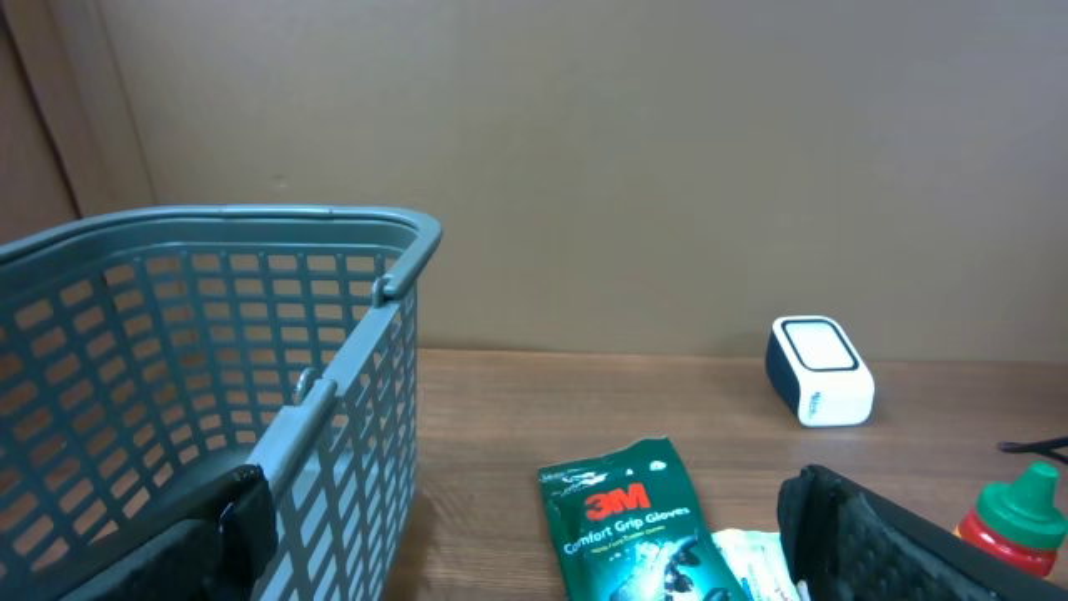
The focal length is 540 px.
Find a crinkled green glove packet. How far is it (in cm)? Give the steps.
Position in the image: (631, 540)
Edges: (559, 557), (703, 517)
Span in the image = sqrt((703 - 559)**2 + (557 - 517)**2) = 149 px
Physical span ~ 12.7 cm
Depth = focal length * physical span / span in the image = 540 * 12.7 / 149 = 46.0 cm
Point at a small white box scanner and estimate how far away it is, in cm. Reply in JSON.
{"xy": [818, 369], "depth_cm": 62.4}
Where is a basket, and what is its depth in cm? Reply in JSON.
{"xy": [187, 309], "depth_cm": 50.6}
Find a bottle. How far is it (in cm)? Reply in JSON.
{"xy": [1013, 525], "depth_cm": 31.8}
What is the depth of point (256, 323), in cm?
50.1
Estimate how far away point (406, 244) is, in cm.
43.8
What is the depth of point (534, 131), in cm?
66.2
